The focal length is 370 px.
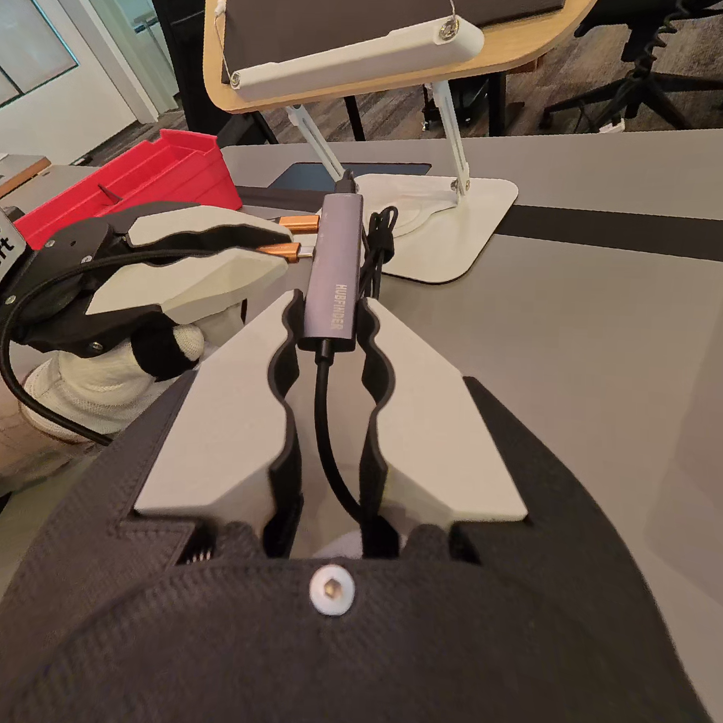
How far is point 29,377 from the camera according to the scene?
0.206m

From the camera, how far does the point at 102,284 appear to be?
0.547 feet

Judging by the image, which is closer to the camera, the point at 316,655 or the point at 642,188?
the point at 316,655

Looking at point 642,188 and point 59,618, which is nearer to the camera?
point 59,618

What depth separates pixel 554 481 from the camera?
0.074 metres

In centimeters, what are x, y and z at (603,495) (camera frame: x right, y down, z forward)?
(12.9, 7.1, 22.0)

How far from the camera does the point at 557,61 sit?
2144mm

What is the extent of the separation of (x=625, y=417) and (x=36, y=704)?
277mm

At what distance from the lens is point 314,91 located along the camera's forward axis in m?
0.286

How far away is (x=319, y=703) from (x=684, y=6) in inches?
63.87

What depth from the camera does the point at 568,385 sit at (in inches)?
10.22

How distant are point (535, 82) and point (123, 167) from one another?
2.402m

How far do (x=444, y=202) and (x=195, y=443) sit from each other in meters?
0.401

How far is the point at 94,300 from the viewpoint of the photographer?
0.158 m

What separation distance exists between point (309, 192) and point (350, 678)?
0.560 m

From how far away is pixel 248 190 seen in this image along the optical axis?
1.902 feet

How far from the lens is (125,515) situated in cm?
6.1

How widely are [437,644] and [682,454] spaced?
23.9cm

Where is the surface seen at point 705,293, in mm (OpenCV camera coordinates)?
(233, -49, 273)

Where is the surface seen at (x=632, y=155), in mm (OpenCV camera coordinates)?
(264, -208, 376)
